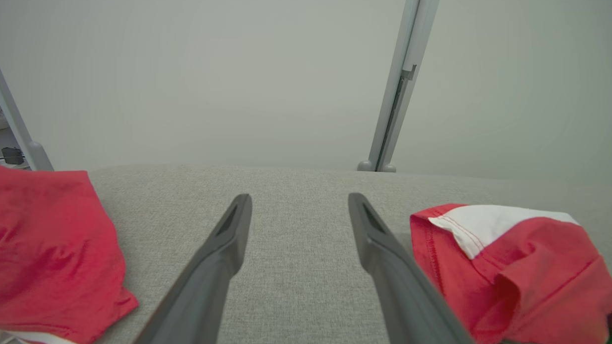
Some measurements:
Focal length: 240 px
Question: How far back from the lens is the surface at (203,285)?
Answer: 6.3 cm

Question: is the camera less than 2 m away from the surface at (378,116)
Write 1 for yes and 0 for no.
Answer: 1

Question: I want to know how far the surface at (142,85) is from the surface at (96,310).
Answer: 61.7 cm

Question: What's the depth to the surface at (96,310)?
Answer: 14.9 cm

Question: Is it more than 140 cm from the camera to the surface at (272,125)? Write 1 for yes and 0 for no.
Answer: 0

